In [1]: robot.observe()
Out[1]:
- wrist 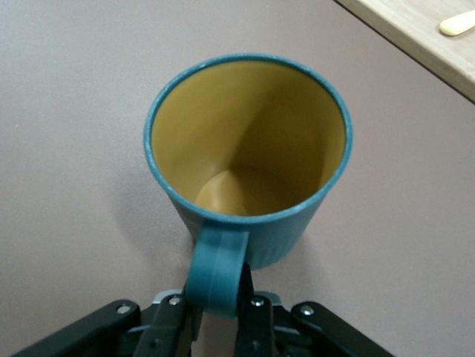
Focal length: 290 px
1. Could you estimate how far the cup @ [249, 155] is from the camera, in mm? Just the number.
192
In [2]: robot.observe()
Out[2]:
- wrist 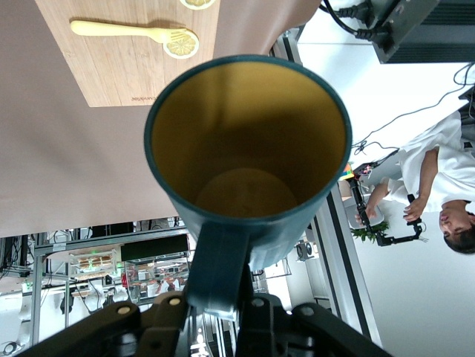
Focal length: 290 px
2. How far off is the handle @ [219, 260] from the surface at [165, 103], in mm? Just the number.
69
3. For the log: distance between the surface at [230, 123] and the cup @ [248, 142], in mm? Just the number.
22
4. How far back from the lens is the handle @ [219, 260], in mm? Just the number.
106
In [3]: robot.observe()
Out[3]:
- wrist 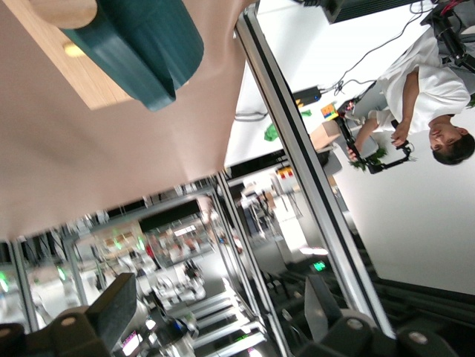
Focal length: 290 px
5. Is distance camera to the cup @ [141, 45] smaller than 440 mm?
Yep
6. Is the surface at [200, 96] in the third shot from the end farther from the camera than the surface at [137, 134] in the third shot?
Nope
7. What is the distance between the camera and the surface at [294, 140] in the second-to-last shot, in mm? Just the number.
163
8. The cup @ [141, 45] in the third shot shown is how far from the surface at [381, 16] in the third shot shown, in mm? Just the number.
850
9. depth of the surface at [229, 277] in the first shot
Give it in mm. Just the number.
97
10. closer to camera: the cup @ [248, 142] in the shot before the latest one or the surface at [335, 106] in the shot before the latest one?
surface at [335, 106] in the shot before the latest one
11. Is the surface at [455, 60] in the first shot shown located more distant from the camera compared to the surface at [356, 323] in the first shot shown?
Yep
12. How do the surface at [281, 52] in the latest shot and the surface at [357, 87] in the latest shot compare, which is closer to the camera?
surface at [281, 52] in the latest shot
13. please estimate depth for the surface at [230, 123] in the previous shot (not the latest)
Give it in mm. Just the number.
162
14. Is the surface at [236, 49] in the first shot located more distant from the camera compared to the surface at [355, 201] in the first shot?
Yep
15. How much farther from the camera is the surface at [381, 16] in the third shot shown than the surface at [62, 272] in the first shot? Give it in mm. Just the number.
618
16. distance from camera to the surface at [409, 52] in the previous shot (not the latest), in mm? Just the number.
441
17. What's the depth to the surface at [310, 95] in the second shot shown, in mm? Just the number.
135
